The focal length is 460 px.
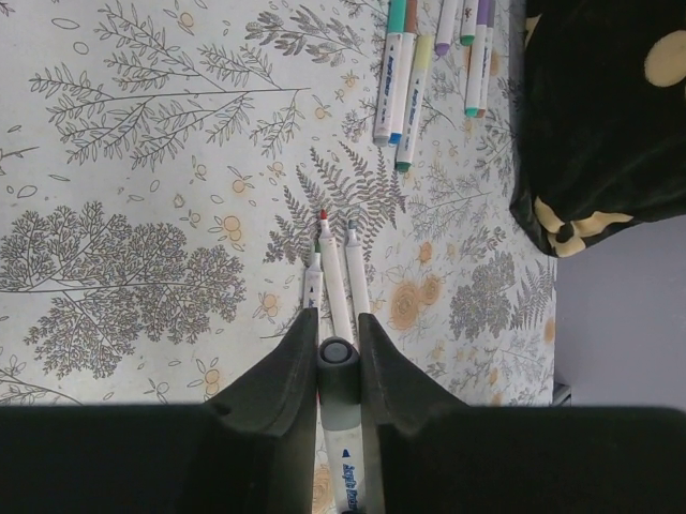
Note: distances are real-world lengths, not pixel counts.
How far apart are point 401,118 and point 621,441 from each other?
1.217 feet

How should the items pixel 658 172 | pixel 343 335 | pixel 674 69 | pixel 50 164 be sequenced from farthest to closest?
1. pixel 658 172
2. pixel 674 69
3. pixel 343 335
4. pixel 50 164

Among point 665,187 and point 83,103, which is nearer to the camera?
point 83,103

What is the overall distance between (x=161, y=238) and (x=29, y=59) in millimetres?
101

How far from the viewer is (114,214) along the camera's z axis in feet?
0.784

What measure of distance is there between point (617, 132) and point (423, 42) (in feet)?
0.748

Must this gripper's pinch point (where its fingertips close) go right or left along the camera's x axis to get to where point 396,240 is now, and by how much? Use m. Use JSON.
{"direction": "right", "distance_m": 0.047}

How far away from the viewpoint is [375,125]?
1.222 feet

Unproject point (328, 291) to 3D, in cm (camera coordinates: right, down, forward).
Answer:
(-1.1, 2.6, 34.8)

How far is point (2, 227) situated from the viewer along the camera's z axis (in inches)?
8.11

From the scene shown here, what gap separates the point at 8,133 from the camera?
0.673 feet

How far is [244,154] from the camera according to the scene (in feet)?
0.956

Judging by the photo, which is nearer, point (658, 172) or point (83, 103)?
point (83, 103)

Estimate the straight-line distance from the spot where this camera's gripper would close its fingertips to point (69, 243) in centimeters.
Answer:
15.6

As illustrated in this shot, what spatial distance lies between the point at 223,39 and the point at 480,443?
0.294m

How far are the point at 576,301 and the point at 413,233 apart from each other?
0.449 meters

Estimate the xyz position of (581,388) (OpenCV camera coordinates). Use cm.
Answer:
(39.8, 21.9, 75.5)

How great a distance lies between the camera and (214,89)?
27.4 centimetres

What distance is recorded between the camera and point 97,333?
237 millimetres

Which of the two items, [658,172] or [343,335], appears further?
[658,172]

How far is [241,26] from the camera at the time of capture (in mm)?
284

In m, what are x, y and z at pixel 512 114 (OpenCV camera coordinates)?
(0.203, -0.171, 0.547)

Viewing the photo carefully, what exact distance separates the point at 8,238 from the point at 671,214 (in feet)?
2.038

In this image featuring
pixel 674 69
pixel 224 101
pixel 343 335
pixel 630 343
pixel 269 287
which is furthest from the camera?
pixel 630 343

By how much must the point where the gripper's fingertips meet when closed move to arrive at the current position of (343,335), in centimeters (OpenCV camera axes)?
(0.1, 4.0, 20.5)

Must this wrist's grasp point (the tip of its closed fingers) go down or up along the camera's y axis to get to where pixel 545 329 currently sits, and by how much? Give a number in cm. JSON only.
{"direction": "down", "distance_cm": 8.6}

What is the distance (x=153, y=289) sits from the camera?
257 mm
